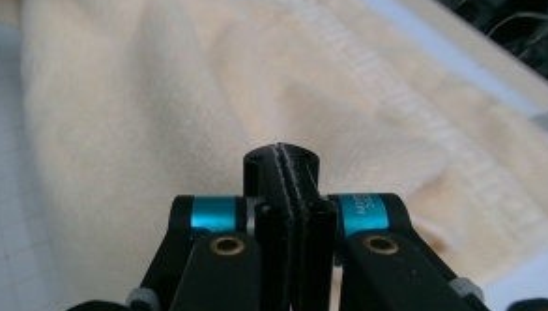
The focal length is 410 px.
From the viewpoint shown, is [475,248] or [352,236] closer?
[352,236]

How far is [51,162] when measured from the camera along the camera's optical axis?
6.97 inches

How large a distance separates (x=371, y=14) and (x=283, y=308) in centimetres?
41.2

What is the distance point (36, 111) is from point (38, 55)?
0.032 meters

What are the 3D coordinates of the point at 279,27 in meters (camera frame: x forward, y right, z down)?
(0.402, 0.004, -0.125)

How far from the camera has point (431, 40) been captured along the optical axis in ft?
1.407

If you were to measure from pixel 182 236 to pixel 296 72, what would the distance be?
0.965ft

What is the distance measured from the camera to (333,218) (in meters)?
0.082

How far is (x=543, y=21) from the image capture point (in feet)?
5.033

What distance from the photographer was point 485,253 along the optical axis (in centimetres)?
27.2

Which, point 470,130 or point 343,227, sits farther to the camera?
point 470,130

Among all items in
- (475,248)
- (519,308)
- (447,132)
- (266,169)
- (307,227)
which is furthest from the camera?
(447,132)

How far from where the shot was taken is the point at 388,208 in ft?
0.288

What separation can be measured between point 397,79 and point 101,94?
0.265 m

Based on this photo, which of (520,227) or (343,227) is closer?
(343,227)

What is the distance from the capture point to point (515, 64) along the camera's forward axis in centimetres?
42.9

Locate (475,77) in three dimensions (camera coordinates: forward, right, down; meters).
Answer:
(0.400, 0.187, -0.072)

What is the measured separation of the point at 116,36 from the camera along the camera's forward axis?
0.209 metres

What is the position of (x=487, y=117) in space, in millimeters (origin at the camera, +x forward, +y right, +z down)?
(350, 173, -31)

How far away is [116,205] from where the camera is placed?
0.174 metres

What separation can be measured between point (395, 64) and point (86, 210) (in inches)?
12.17

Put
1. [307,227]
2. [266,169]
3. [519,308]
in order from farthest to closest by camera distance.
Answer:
[266,169] → [307,227] → [519,308]

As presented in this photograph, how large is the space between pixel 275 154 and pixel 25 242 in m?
0.190
